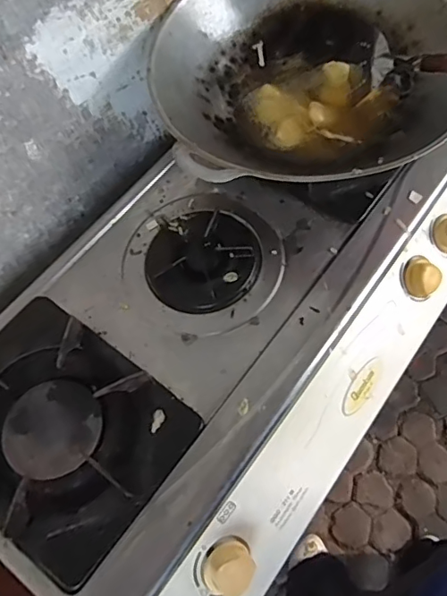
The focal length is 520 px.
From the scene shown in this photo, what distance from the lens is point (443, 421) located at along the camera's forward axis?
53.02 inches

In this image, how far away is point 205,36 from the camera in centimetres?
66.2

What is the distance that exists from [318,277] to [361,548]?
36.27 inches

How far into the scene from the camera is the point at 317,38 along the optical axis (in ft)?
2.267

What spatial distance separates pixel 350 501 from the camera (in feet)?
4.278

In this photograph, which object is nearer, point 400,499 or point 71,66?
point 71,66

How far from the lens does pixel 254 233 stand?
651 mm

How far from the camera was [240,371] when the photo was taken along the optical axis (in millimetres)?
585

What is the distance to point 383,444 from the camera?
1.346 metres

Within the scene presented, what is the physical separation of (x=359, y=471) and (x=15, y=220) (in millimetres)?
1038

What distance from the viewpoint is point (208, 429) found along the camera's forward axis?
0.564m

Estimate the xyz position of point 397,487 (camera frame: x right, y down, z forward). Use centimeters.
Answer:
(44.3, 47.3, 130.1)

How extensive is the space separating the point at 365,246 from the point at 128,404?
32.7cm

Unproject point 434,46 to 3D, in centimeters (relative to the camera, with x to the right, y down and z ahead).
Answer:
(27.1, -32.2, 62.2)

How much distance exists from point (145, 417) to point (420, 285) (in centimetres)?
37.6

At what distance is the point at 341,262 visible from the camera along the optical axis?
0.623 metres

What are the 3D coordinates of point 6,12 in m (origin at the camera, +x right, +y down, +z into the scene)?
(-0.202, -0.272, 0.515)

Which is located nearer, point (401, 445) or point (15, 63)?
point (15, 63)

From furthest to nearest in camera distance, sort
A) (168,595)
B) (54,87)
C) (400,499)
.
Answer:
(400,499)
(54,87)
(168,595)

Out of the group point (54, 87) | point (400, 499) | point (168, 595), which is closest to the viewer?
point (168, 595)

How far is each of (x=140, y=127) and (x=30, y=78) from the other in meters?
0.189

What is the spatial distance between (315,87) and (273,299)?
0.971 ft

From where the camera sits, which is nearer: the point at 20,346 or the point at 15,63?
the point at 15,63
